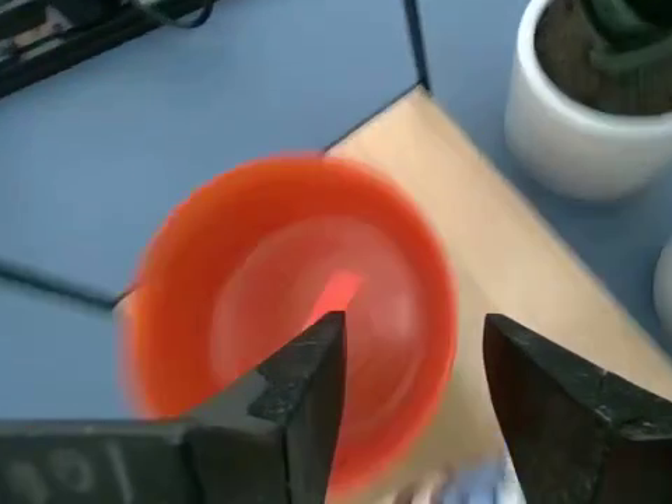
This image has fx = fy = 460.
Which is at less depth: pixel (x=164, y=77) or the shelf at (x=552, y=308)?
the shelf at (x=552, y=308)
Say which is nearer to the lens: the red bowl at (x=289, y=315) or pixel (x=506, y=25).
the red bowl at (x=289, y=315)
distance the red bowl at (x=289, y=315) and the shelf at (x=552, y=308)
about 12.6 centimeters
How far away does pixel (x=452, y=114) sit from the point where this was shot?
about 29.9 centimeters
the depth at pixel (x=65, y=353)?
about 32.4 centimeters
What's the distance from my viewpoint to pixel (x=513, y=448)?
about 8.6 centimeters
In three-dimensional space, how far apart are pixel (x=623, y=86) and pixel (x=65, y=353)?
about 37.1 centimeters
